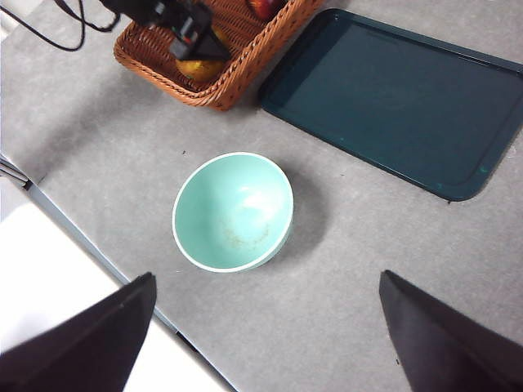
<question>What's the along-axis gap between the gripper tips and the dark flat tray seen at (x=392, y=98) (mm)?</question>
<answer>307</answer>
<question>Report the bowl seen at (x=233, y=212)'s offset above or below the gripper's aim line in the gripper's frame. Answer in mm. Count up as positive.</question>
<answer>-90</answer>
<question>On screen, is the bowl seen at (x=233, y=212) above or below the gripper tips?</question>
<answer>above</answer>
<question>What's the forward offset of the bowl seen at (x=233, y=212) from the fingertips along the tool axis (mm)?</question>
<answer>261</answer>
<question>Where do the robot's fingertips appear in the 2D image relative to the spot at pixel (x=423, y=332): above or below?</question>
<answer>above</answer>
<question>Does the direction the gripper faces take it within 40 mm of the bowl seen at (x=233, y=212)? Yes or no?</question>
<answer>no</answer>
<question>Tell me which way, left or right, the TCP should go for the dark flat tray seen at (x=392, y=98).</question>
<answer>right</answer>
